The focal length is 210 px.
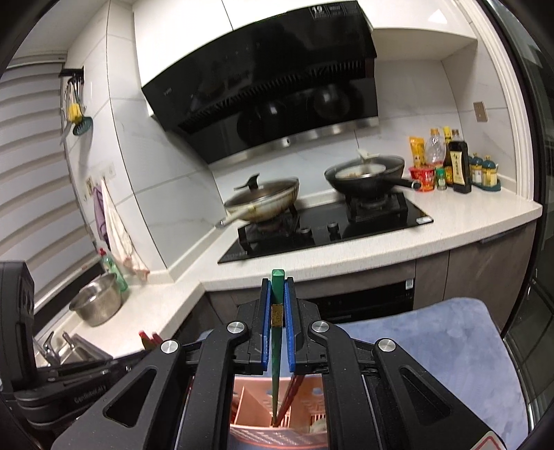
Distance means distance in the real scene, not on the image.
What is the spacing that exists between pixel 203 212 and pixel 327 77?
2.722ft

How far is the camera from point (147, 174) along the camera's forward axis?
0.68 metres

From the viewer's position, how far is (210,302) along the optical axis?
0.71 metres

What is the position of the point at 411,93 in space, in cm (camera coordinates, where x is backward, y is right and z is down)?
(-75.7, 67.4, -70.7)

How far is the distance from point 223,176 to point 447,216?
1085 millimetres

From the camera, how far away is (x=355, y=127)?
86.1cm

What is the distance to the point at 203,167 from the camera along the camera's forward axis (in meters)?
1.07

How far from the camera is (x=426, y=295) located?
550mm

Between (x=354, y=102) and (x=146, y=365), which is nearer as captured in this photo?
(x=146, y=365)

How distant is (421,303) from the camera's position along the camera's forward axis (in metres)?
0.57

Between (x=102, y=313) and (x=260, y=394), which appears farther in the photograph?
(x=102, y=313)

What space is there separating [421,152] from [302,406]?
1.11 metres

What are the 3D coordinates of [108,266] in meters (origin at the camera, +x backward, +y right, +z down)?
(-0.735, -0.768, 0.150)

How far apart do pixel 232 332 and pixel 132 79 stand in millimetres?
1047

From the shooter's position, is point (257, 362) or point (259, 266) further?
point (259, 266)

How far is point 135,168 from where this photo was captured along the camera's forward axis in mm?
628

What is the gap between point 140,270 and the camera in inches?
27.84

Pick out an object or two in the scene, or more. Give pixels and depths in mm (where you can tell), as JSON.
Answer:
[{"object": "pink caddy", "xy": [258, 408], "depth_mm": 220}, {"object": "green chopstick", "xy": [277, 332]}]
